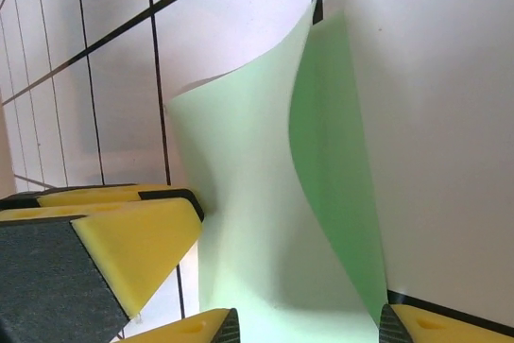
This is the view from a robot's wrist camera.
### How long does the green paper at (326,123) measure from end to end (metres)? Leave out the unit.
0.068

### Compute the depth of the green paper at (326,123) in camera coordinates. (in metres) Leave out the unit.
0.102

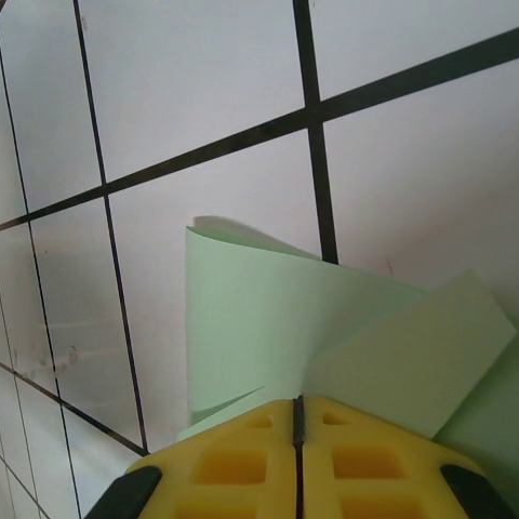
### Compute the depth of the green paper at (410,368) in camera coordinates. (in metres) Leave out the unit.
0.075

